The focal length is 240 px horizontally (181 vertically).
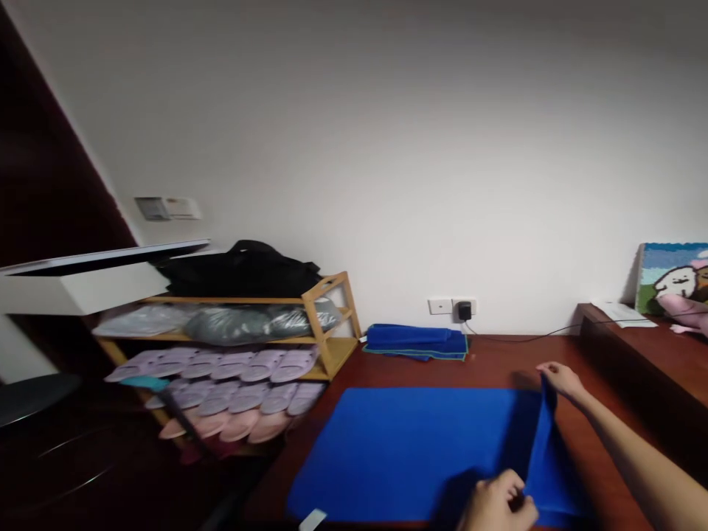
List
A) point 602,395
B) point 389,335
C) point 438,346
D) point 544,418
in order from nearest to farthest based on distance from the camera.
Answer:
point 544,418, point 602,395, point 438,346, point 389,335

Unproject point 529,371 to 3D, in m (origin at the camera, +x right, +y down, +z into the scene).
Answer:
(0.501, 0.426, 0.580)

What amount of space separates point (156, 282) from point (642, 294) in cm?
150.2

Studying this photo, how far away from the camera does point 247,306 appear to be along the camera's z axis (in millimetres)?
872

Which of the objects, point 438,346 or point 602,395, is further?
point 438,346

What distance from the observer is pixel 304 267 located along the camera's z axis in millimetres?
890

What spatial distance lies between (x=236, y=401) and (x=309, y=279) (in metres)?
0.620

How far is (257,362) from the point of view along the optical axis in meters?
0.949

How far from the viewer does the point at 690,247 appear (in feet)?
1.330

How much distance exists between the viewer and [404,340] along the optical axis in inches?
33.19

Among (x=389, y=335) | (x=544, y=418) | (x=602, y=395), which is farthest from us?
(x=389, y=335)

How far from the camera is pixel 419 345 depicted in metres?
0.803

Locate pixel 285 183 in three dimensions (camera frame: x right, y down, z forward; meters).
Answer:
(-0.268, -0.475, 1.210)

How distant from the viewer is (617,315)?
1.662 feet

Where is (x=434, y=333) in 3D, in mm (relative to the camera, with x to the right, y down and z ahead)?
(280, 326, 818)

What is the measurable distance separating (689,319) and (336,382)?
3.453 ft

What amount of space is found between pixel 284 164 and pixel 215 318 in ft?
2.872

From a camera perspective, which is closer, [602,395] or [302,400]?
[602,395]

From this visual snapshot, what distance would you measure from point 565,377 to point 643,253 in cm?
57.4

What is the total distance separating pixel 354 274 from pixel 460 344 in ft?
1.926

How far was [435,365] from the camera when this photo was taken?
0.714 m

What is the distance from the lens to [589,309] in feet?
1.926

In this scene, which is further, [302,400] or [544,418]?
[302,400]
